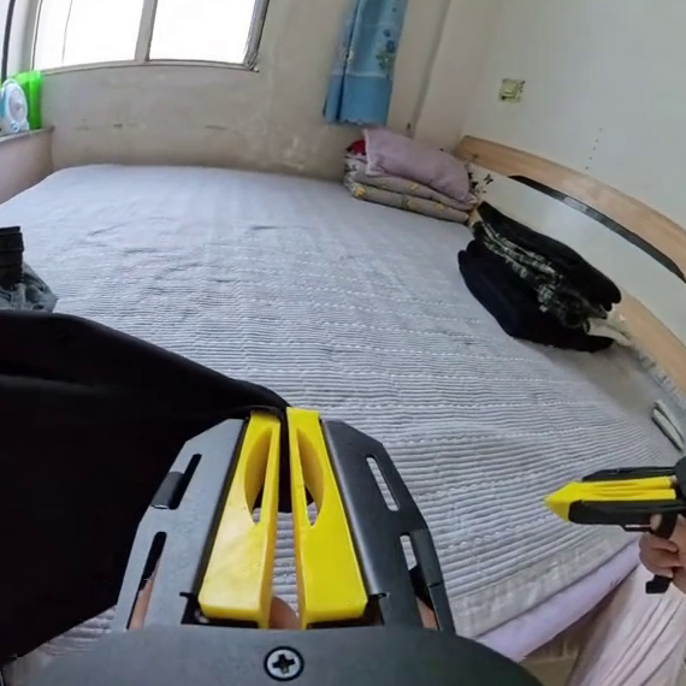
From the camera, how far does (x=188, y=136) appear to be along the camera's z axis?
1.92m

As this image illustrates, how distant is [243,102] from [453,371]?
89.15 inches

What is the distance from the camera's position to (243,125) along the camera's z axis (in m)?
2.02

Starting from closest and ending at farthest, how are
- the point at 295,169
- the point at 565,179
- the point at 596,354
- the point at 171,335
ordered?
the point at 171,335, the point at 596,354, the point at 565,179, the point at 295,169

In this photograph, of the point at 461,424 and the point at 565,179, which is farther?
the point at 565,179

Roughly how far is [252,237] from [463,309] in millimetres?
691

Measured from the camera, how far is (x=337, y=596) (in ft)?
0.18

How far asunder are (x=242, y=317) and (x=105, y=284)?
334 mm

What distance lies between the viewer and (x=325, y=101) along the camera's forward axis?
206.9cm

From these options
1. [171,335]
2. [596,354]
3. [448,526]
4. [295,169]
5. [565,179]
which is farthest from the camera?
[295,169]

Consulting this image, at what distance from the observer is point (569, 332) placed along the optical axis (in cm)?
101.0

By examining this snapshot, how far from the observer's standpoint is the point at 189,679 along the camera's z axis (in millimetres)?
31

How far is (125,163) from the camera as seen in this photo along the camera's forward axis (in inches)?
72.51

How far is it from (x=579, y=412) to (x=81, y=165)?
2.92 metres

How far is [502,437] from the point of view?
55.7cm

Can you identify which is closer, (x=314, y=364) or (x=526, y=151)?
(x=314, y=364)

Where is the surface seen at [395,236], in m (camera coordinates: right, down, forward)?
(0.235, -0.471, 1.473)

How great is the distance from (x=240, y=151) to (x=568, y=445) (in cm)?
242.6

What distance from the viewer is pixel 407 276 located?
3.604 ft

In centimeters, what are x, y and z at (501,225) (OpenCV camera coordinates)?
(53.8, -40.5, 107.1)

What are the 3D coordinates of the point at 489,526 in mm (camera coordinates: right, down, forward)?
(210, 241, 400)

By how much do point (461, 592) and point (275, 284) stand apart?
28.14 inches

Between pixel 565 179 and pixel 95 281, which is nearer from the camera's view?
pixel 95 281
